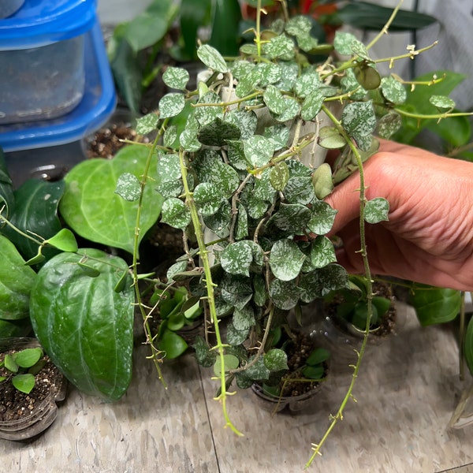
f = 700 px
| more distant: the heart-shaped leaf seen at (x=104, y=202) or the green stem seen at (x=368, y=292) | heart-shaped leaf |
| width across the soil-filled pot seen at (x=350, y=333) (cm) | 7.2 |
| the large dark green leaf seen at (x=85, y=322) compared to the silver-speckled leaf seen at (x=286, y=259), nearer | silver-speckled leaf |
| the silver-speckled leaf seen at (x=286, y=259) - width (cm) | 2.1 |
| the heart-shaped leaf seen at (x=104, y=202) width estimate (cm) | 8.8 |
